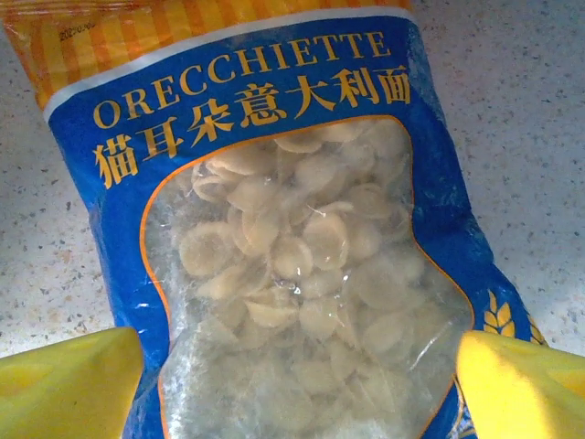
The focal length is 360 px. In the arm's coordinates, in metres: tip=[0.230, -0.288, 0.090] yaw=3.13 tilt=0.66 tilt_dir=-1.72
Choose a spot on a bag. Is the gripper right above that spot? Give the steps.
Bag: at (259, 151)
Spot straight below the gripper: (284, 327)
Error right in the image: about -0.012 m
Error up in the image: about 0.062 m
Image right, in the arm's axes = (cos(yaw), sin(yaw)) = (cos(3.13), sin(3.13)) = (-1.000, 0.012)
Image up, in the arm's axes = (-sin(yaw), cos(yaw)) = (-0.012, -1.000)
Move = error right * image right + error up * image up = -0.012 * (-1.000, 0.012) + 0.062 * (-0.012, -1.000) = (0.011, -0.062) m
Goal = tip + move = (0.230, -0.288) + (0.011, -0.062) = (0.241, -0.350) m
Distance to move = sqrt(0.011^2 + (-0.062)^2) = 0.063 m
Lined up (within 0.02 m)? 0.063 >= 0.02, so no
